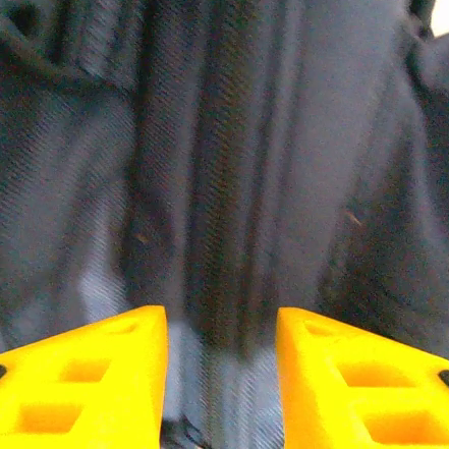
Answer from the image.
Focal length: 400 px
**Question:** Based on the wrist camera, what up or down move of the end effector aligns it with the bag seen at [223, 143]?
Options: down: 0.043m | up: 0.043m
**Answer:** up: 0.043m

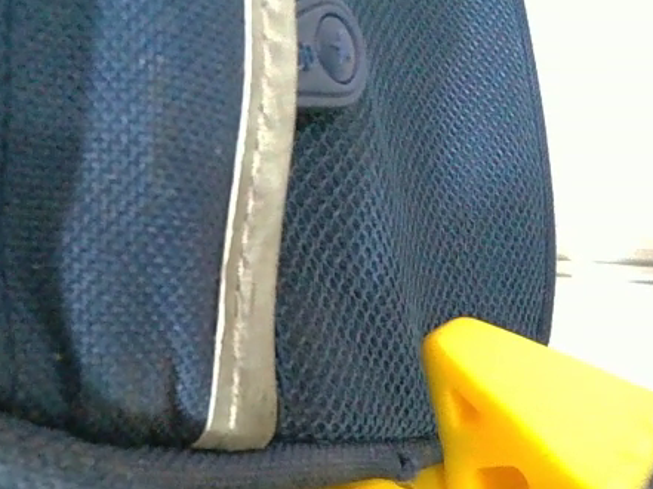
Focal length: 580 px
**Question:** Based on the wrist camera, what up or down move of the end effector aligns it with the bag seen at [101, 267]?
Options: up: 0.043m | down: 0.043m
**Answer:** up: 0.043m

